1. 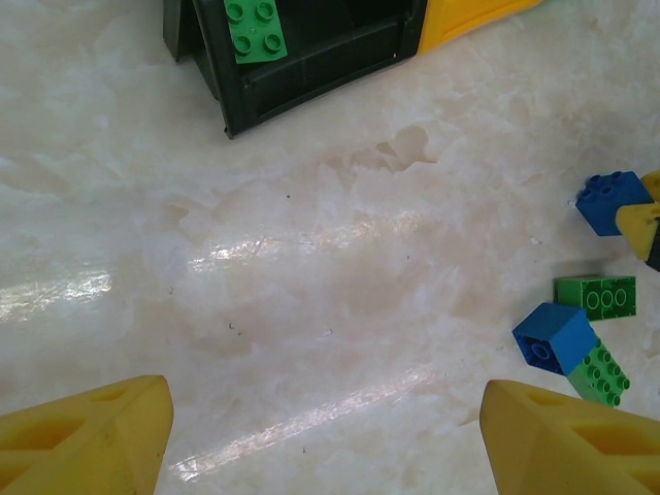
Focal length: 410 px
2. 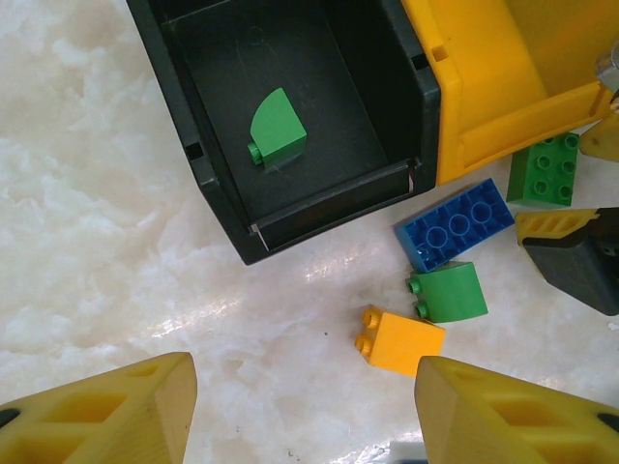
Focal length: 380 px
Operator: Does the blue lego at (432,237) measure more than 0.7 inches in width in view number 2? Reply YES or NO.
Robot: YES
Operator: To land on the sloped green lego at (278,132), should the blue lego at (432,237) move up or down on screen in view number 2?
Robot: up
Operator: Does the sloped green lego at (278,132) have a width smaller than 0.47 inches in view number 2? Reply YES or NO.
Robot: NO
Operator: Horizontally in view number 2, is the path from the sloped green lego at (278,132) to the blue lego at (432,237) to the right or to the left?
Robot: right
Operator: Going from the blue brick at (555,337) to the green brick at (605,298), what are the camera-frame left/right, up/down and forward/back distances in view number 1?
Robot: 2.4 inches to the right, then 0.9 inches up, then 1.5 inches forward
